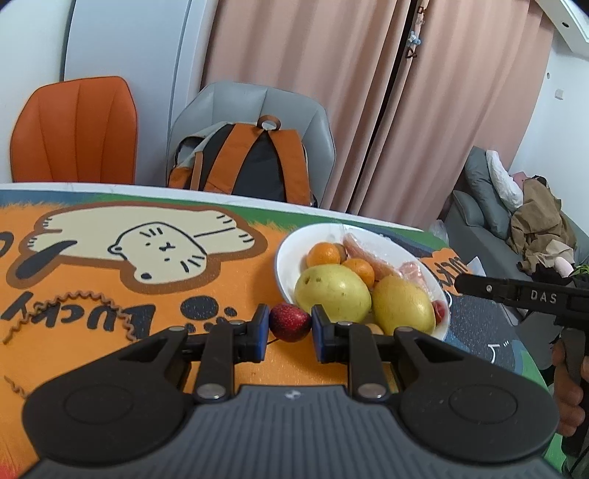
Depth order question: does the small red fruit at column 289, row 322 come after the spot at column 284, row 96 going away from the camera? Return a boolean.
false

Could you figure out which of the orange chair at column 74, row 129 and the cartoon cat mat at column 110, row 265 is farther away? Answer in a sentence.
Of the orange chair at column 74, row 129 and the cartoon cat mat at column 110, row 265, the one sitting further away is the orange chair.

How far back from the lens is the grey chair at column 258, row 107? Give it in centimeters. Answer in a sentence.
The camera is separated from the grey chair at column 258, row 107 by 74.9 centimeters.

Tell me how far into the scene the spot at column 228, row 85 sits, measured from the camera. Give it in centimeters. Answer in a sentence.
The camera sees the spot at column 228, row 85 at a depth of 71.6 centimeters.

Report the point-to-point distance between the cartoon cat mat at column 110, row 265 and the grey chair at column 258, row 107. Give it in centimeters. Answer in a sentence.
Between the cartoon cat mat at column 110, row 265 and the grey chair at column 258, row 107, the distance is 66.8 centimeters.

